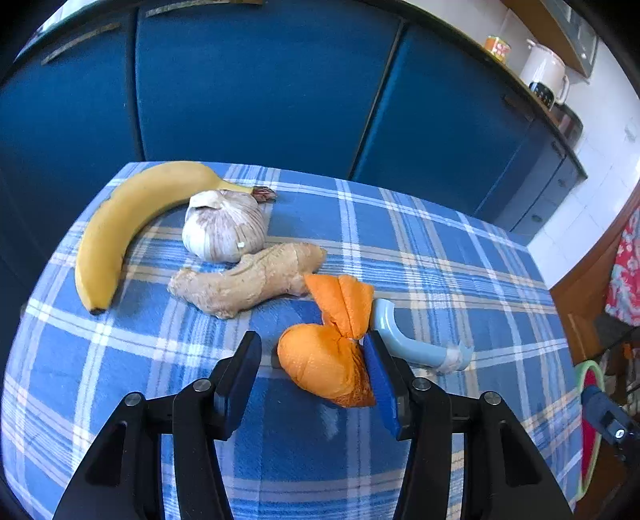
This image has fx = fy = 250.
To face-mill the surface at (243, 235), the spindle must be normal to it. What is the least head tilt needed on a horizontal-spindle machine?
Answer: 42°
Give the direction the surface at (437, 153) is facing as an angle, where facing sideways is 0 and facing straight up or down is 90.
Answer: 0°
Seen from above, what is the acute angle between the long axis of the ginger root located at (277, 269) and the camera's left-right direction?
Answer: 24°
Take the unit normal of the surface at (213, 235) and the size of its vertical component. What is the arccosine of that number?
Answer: 39°
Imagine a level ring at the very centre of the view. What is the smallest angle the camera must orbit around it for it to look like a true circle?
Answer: 40°
